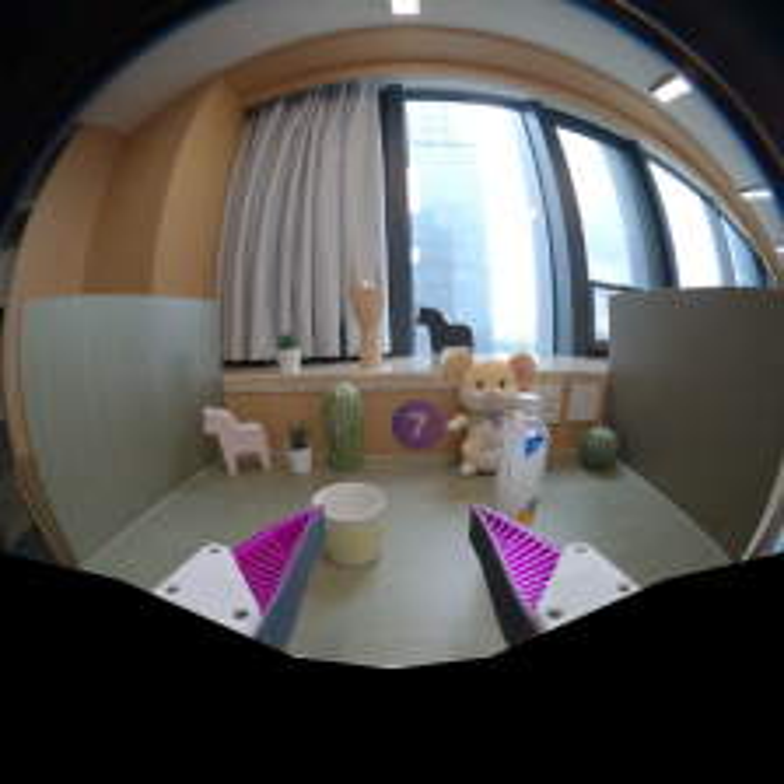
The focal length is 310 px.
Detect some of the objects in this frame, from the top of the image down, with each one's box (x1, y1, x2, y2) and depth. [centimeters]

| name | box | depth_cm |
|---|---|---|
| gray curtain | [217, 80, 388, 360] | 87.1 |
| wooden hand model | [346, 259, 385, 368] | 73.6 |
| black horse figurine | [416, 308, 472, 354] | 71.3 |
| small potted plant | [276, 332, 301, 374] | 69.5 |
| plush mouse toy | [441, 346, 536, 476] | 56.9 |
| tall green cactus | [322, 382, 364, 469] | 61.0 |
| clear plastic bottle | [497, 392, 550, 525] | 31.5 |
| pink horse figurine | [203, 406, 270, 476] | 59.2 |
| small potted plant | [284, 424, 312, 472] | 61.9 |
| round green cactus | [581, 427, 620, 469] | 54.4 |
| white cup | [312, 483, 385, 567] | 40.7 |

